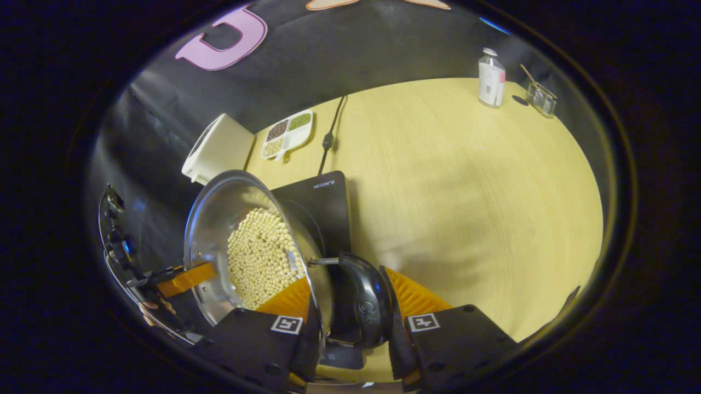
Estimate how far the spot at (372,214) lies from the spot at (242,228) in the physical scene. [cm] approx 19.7 cm
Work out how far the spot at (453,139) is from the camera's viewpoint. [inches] I'd say 9.5 in.
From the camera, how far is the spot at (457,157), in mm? Maybe 226 mm.
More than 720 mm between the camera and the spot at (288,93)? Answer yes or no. no
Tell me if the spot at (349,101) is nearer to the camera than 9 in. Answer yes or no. no
